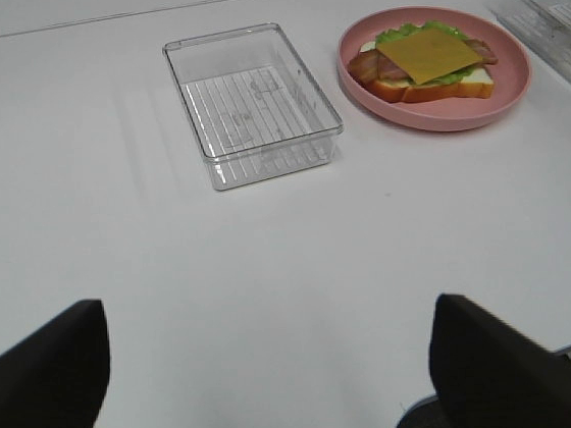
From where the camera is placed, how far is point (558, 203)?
1.552 feet

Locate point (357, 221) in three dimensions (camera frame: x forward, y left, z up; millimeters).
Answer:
(454, -64, -7)

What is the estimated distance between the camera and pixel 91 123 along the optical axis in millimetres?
525

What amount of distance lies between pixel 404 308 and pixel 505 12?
0.481m

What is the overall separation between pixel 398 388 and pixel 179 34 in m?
0.494

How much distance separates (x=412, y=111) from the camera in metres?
0.510

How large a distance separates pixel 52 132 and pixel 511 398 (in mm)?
522

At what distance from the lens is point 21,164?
0.486m

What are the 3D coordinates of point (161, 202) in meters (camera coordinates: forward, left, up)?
(0.461, 0.114, 0.011)

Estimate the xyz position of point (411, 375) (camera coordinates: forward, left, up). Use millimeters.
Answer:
(367, -89, -115)

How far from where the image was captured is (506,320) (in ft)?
1.302

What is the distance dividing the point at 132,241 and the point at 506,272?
31.5 centimetres

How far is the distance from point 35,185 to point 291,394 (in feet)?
1.001

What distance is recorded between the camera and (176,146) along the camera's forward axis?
0.508 m

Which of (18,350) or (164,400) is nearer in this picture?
(18,350)

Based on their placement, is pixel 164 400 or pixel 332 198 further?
pixel 332 198

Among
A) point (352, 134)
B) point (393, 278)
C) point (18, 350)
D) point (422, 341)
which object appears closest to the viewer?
point (18, 350)

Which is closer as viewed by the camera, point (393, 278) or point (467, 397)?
point (467, 397)

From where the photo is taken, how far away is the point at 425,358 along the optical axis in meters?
0.375

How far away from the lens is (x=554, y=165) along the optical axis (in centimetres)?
50.5

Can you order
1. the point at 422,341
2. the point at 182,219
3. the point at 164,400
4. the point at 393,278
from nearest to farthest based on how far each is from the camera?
1. the point at 164,400
2. the point at 422,341
3. the point at 393,278
4. the point at 182,219

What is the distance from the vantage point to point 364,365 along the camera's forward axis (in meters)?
0.370

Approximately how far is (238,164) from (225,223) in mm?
55
